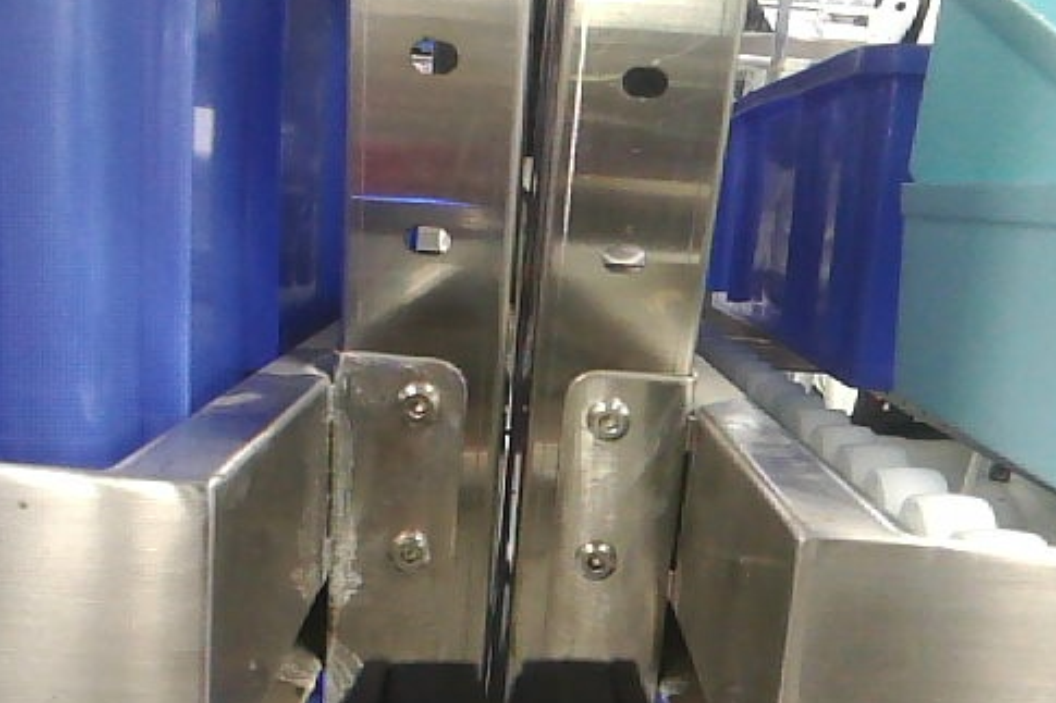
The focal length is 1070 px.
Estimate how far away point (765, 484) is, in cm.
24.8
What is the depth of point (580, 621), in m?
0.341
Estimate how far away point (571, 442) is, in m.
0.324
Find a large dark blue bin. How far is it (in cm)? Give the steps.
Position in the image: (806, 242)
Edges: (798, 354), (830, 60)
Size in the image = sqrt((830 - 798)^2 + (354 - 60)^2) = 296 px
True size: about 16.1 cm
Distance from the camera = focal length * true size / size in the image = 1070 * 16.1 / 296 = 58.2 cm
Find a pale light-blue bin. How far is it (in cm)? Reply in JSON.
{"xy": [1050, 318], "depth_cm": 34.5}
